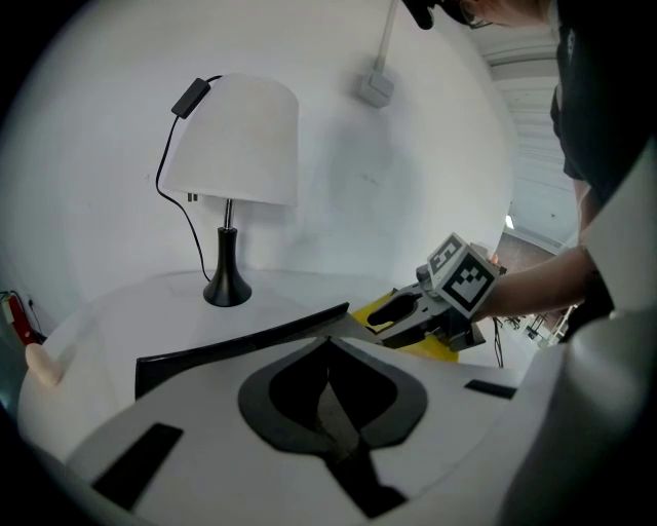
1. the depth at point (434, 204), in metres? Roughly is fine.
0.57 m
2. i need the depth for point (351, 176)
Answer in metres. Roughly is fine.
0.41 m
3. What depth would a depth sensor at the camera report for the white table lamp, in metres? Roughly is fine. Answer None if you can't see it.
0.13 m
